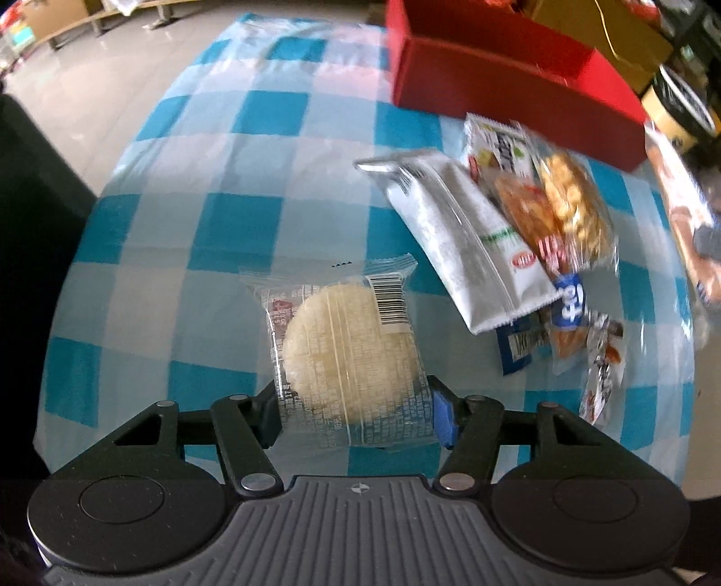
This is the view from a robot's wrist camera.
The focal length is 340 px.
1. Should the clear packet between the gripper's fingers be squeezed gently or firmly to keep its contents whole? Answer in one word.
Gently
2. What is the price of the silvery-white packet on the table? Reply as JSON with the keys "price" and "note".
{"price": null, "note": "The price can't be told from the photo."}
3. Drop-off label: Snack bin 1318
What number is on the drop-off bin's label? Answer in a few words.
Snack bin 1318
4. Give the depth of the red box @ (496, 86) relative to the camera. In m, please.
0.211 m
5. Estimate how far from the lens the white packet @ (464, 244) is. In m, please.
0.164 m
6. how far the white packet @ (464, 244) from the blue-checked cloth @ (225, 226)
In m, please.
0.144 m
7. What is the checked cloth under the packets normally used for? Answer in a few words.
Covering a table
